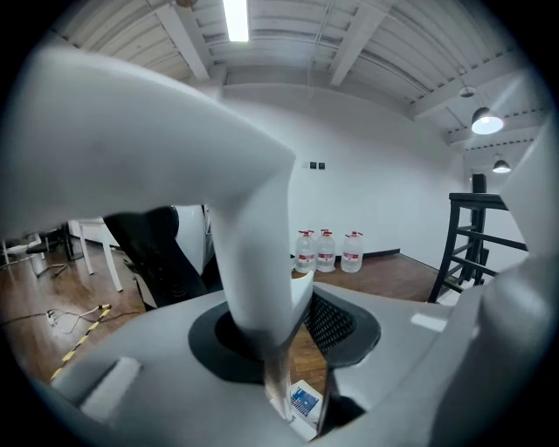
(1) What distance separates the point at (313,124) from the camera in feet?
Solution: 5.1 ft
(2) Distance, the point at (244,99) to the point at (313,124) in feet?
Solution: 3.4 ft
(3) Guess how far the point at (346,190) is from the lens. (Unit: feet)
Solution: 5.6 ft
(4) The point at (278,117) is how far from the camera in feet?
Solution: 4.9 ft
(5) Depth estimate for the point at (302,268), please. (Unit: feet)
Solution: 5.1 ft
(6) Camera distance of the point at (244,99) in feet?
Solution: 4.6 ft
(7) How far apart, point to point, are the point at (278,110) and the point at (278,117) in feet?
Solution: 0.4 ft
